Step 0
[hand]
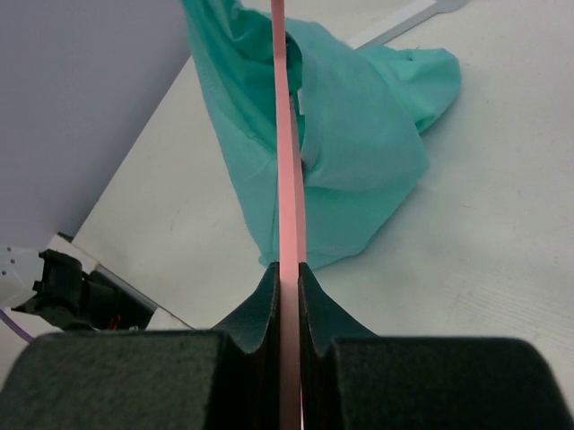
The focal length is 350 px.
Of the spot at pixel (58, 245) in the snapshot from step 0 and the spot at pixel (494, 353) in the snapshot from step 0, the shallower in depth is the spot at pixel (494, 353) in the snapshot from step 0.
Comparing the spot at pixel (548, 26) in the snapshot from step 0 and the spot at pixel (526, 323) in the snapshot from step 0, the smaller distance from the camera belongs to the spot at pixel (526, 323) in the snapshot from step 0.
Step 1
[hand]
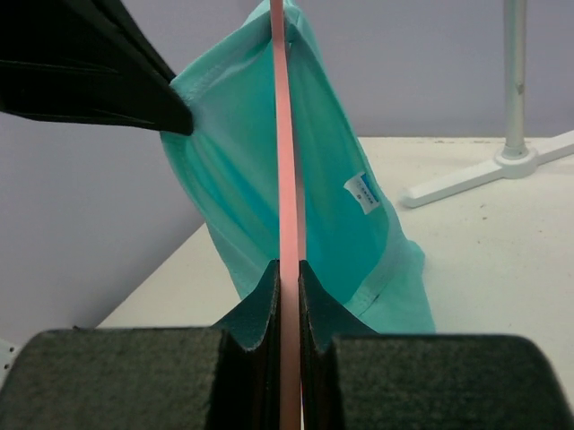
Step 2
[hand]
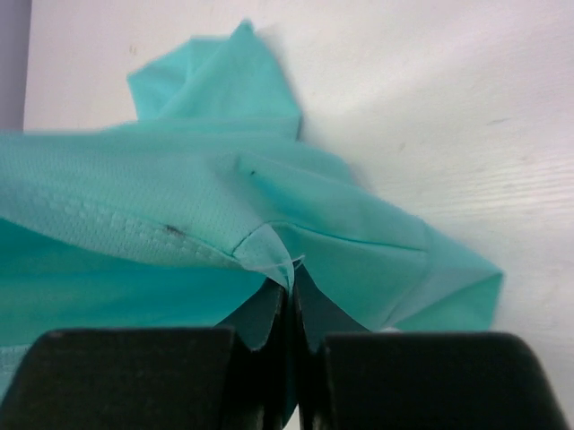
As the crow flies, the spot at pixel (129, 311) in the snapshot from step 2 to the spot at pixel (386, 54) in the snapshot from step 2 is 25.6 cm.
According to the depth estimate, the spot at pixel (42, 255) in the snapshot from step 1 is 65.5 cm from the camera.
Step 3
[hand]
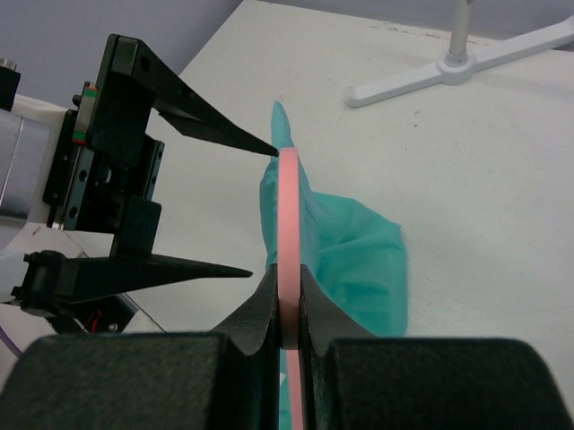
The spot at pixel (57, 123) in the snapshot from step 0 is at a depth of 70.5 cm.
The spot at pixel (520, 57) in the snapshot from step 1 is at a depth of 44.4 cm.
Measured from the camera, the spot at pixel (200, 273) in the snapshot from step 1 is 68.8 cm away.
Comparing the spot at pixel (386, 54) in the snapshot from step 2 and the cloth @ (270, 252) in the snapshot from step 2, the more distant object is the spot at pixel (386, 54) in the snapshot from step 2.
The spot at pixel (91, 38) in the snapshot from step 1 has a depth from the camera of 13.7 cm.
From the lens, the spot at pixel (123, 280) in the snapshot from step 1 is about 76.9 cm away.
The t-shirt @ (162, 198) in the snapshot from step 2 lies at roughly 12.7 cm from the camera.
